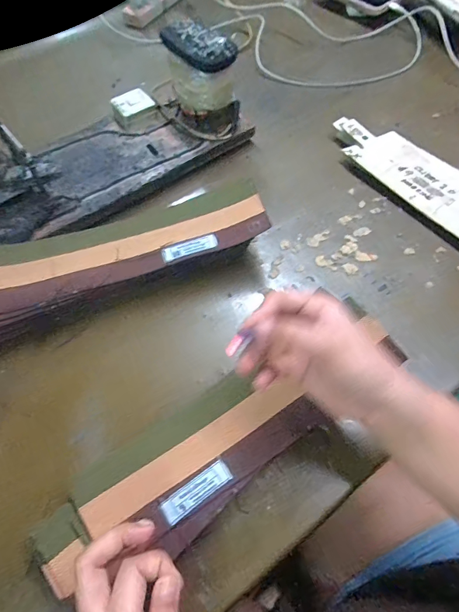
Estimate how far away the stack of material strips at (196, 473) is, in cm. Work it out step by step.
Opposite edges: (42, 575), (308, 397)
Actual size ≈ 26.7 cm
Apparent size = √((308 − 42)² + (575 − 397)²) = 320 px
Focal length ≈ 390 px
Depth = focal length × actual size / apparent size = 390 × 26.7 / 320 = 32.5 cm
